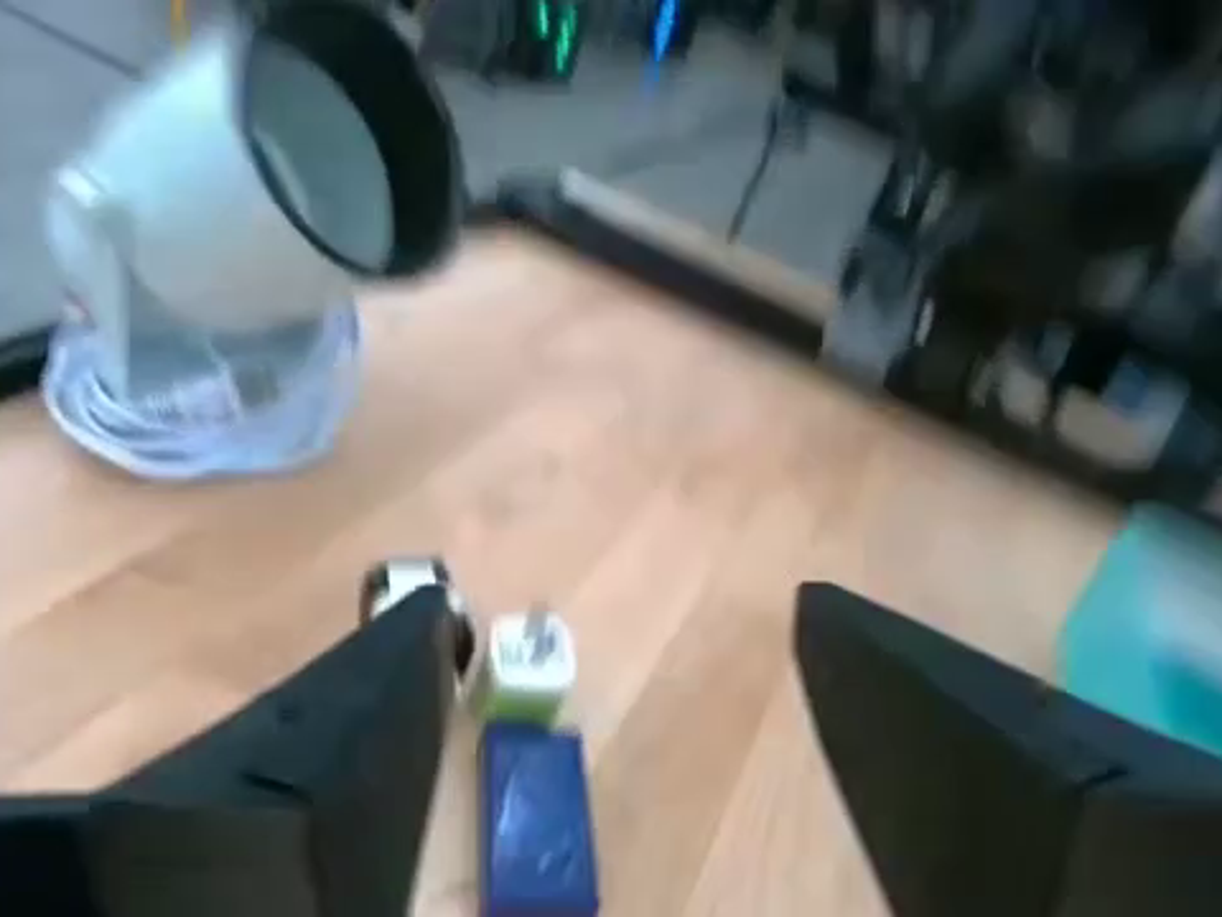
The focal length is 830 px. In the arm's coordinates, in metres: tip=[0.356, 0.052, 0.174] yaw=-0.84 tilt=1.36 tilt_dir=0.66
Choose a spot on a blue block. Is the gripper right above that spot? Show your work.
Blue block: at (540, 880)
Going straight down, the gripper lands: below the image
Error right in the image ~ 0.037 m
Error up in the image ~ 0.057 m
Image right, in the arm's axes = (cos(yaw), sin(yaw)) = (cos(-0.84), sin(-0.84)) = (0.667, -0.745)
Image up, in the arm's axes = (-sin(yaw), cos(yaw)) = (0.745, 0.667)
Move = error right * image right + error up * image up = 0.037 * (0.667, -0.745) + 0.057 * (0.745, 0.667) = (0.067, 0.010) m
Goal = tip + move = (0.356, 0.052) + (0.067, 0.010) = (0.423, 0.062) m
Distance to move = sqrt(0.067**2 + 0.010**2) = 0.068 m
Lined up (within 0.02 m)? 0.068 >= 0.02, so no
